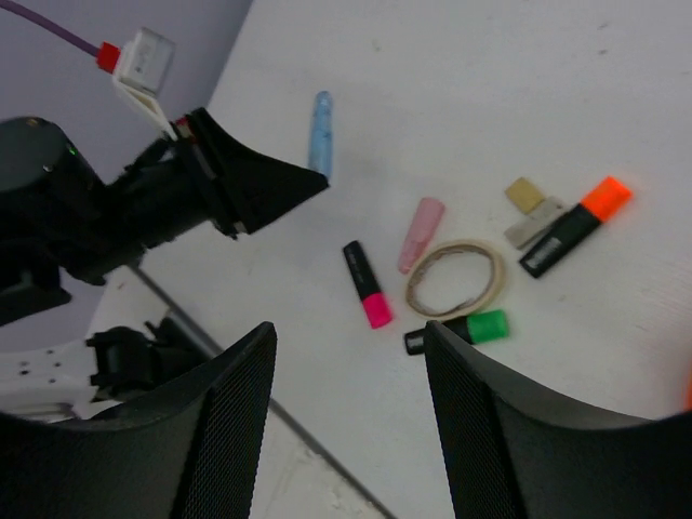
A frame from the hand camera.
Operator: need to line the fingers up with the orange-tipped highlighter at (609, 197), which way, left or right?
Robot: The answer is right.
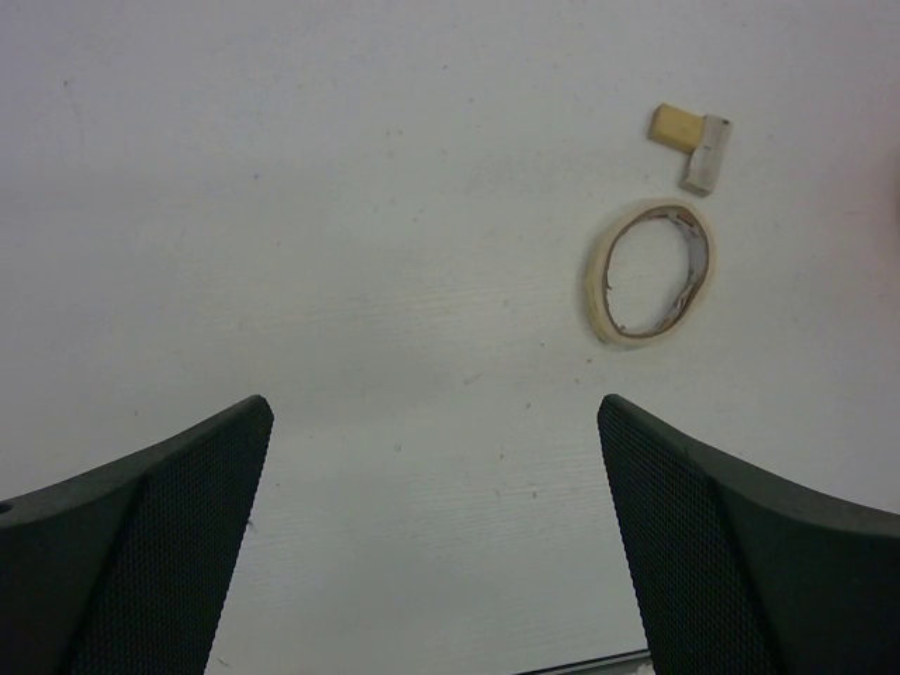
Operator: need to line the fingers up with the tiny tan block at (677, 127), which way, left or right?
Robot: The answer is right.
